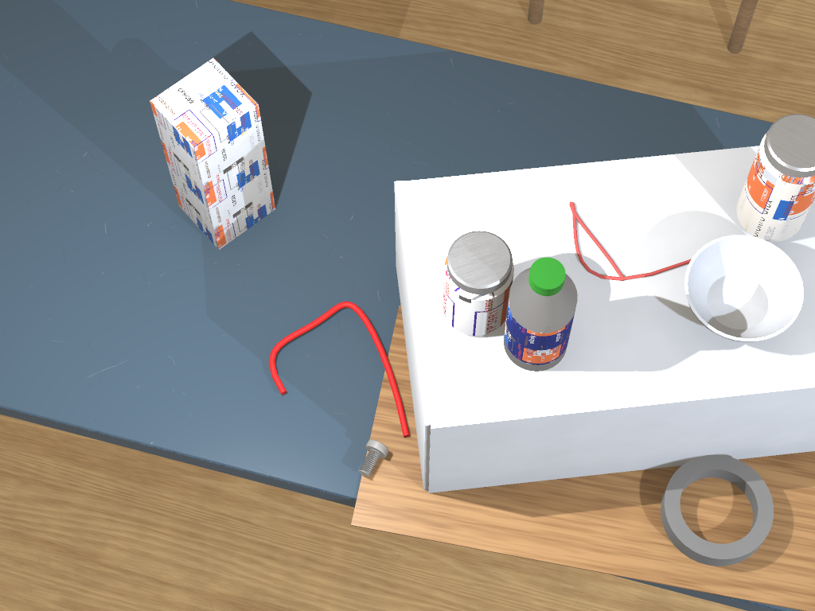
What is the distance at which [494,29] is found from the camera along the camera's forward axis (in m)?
2.918

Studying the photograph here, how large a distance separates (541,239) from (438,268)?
10.3cm

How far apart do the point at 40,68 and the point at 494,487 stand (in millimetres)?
714

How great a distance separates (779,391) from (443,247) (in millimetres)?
335

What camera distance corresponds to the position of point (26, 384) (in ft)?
5.215

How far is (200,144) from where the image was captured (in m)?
1.469

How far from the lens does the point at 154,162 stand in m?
1.704

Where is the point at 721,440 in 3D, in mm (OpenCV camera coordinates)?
(304, 131, 1491)

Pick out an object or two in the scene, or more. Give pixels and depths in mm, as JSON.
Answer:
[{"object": "bolt", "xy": [372, 456], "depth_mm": 1536}, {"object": "box", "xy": [215, 152], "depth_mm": 1499}]

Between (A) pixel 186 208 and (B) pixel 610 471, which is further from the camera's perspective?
(A) pixel 186 208

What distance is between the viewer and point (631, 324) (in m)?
1.417

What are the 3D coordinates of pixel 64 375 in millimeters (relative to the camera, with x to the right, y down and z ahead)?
(-355, 73, 1594)

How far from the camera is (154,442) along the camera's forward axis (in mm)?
1562

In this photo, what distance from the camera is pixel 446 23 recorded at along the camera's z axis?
292.4cm

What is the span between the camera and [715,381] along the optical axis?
1.392 metres

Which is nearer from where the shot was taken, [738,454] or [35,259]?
[738,454]

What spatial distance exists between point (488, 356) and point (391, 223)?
0.313m

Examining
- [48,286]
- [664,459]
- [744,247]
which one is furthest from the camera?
[48,286]
